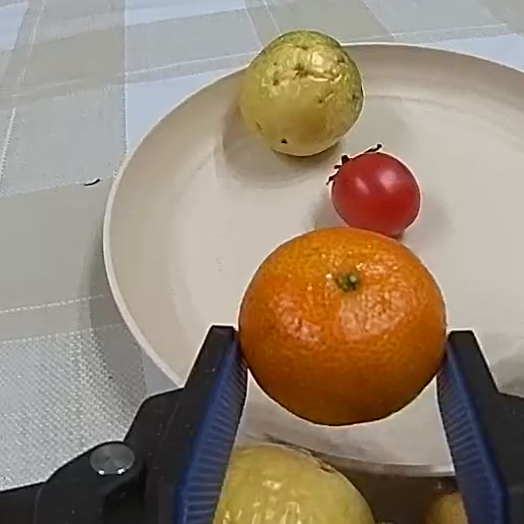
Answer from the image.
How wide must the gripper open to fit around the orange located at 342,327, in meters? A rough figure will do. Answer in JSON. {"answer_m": 0.04}
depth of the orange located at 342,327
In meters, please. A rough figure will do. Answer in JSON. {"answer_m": 0.10}
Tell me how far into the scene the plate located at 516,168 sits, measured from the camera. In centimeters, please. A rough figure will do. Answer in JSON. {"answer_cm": 24}
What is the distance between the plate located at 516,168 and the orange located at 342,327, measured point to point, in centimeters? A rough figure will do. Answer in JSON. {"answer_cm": 16}
